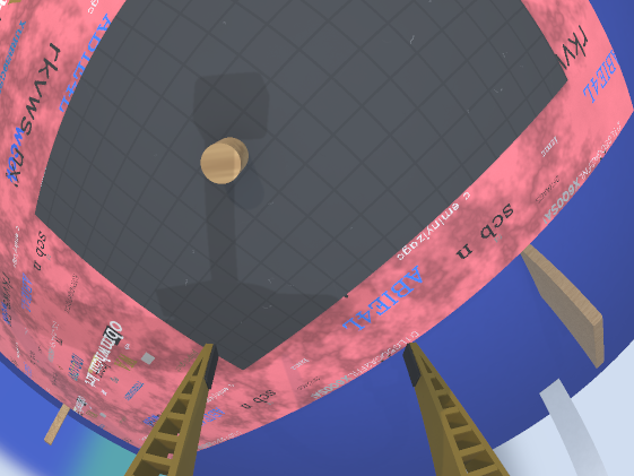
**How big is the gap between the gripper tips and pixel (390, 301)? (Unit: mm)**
96 mm

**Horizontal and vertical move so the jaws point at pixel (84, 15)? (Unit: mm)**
left 147 mm / up 189 mm

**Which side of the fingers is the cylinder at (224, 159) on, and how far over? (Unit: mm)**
left 45 mm

